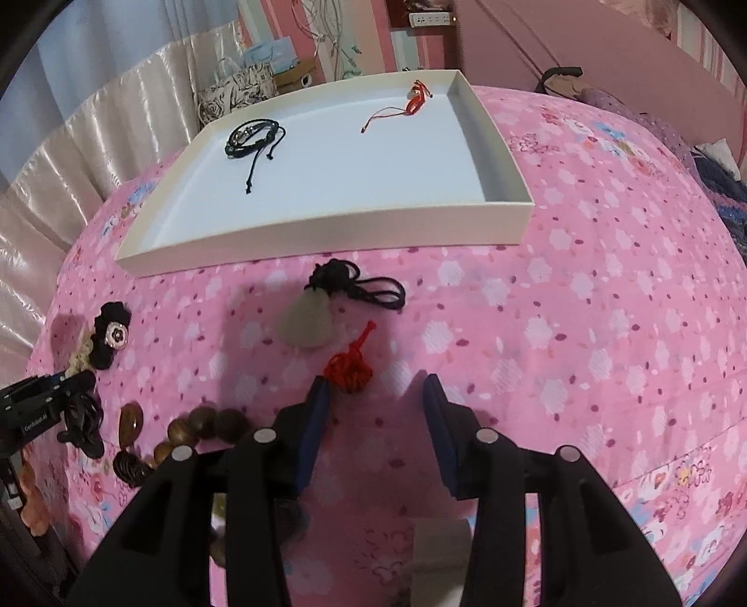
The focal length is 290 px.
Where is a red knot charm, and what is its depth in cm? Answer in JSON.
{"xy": [349, 370], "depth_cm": 13.2}
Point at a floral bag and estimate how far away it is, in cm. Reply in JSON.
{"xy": [233, 88], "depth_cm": 56.8}
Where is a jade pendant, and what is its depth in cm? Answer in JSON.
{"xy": [306, 320], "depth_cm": 15.2}
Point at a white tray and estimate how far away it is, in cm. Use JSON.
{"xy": [326, 236], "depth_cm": 16.0}
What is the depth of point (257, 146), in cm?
26.1
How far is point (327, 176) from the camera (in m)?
0.21
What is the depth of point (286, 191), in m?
0.22
